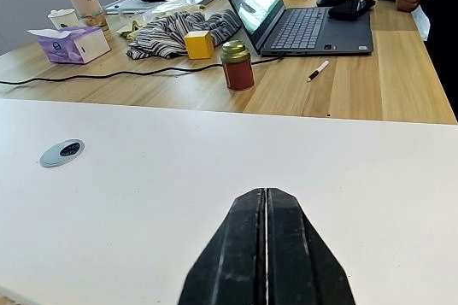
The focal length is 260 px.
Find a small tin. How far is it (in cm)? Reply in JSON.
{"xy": [237, 65], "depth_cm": 47.0}
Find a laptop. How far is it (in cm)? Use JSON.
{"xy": [294, 16], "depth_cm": 74.3}
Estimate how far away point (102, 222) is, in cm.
28.5
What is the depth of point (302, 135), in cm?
35.9
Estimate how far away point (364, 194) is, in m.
0.276
